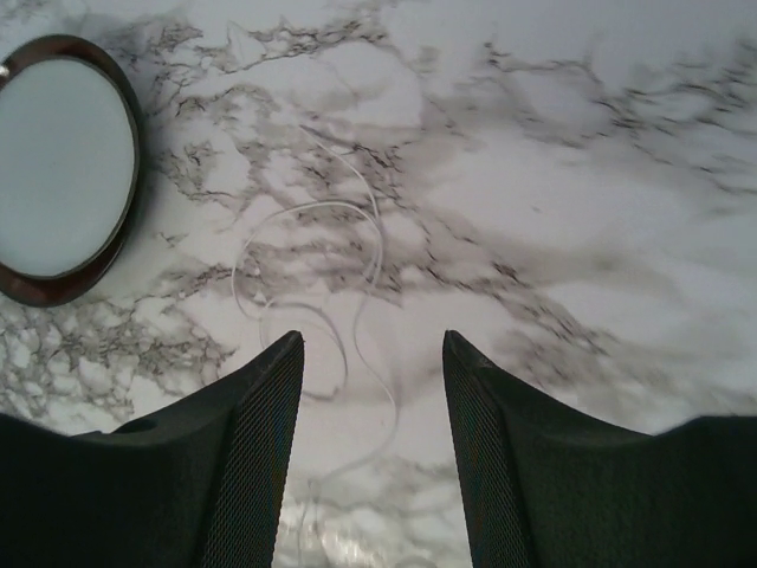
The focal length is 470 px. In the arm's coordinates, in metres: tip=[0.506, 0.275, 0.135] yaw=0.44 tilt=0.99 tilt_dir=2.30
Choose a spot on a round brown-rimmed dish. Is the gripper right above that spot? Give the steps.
Round brown-rimmed dish: at (32, 290)
Where the gripper would land: (454, 329)
Error right in the image ≈ -0.316 m
Error up in the image ≈ 0.025 m
Image right, in the arm's axes = (cos(yaw), sin(yaw)) = (cos(0.44), sin(0.44)) = (0.905, 0.426)
Image up, in the arm's axes = (-sin(yaw), cos(yaw)) = (-0.426, 0.905)
Move = error right · image right + error up · image up = -0.316 · (0.905, 0.426) + 0.025 · (-0.426, 0.905) = (-0.297, -0.112) m
New position = tip + move = (0.506, 0.275) + (-0.297, -0.112) = (0.209, 0.163) m
Length of the move = √((-0.297)² + (-0.112)²) = 0.317 m
Lined up (within 0.02 m)? 0.317 ≥ 0.02, so no
